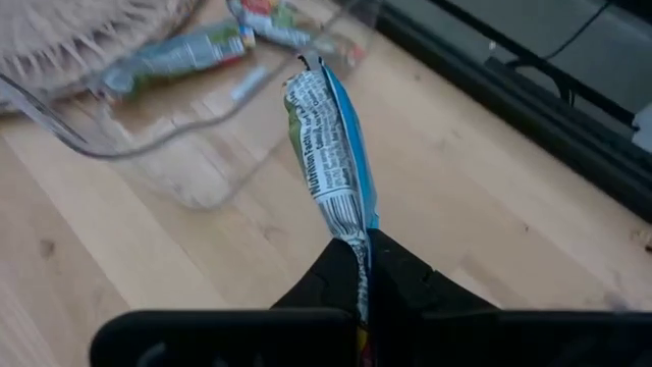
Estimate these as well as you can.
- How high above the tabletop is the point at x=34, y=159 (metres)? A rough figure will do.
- Measured up from the tabletop, the point at x=34, y=159 is at 0.00 meters.
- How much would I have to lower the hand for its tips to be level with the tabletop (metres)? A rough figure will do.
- To bring its tips level with the tabletop, the hand must descend 0.12 meters.
